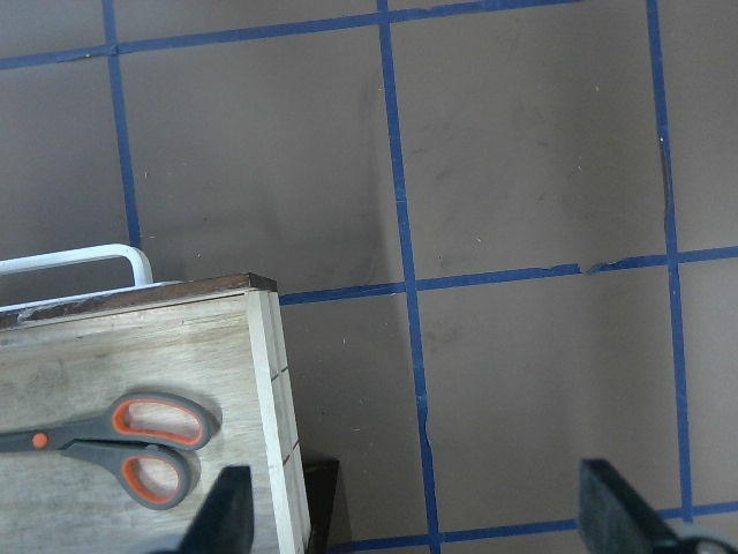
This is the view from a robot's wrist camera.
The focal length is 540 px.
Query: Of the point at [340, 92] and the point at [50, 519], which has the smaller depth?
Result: The point at [50, 519]
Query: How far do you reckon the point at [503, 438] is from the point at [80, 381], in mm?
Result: 355 millimetres
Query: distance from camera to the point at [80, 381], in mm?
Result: 378 millimetres
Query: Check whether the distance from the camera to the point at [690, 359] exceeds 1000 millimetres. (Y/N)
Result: N
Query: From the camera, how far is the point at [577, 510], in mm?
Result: 498 millimetres
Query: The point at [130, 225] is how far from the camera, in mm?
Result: 483 millimetres
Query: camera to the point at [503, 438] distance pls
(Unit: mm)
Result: 494 millimetres
